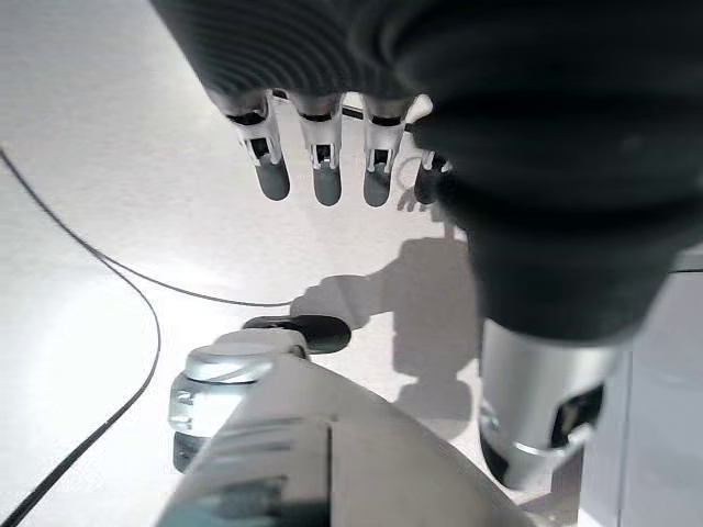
Q1. I want to know how far the spot at (93, 76) is from the camera. Answer in cm. Number only.
A1. 56.5

Q2. Work out how far the spot at (56, 65) is from the camera's viewpoint. Answer in cm. Number only.
A2. 55.7

Q3. If I'm looking through this camera, how far away is the spot at (439, 309), in cm? Number only.
A3. 64.6

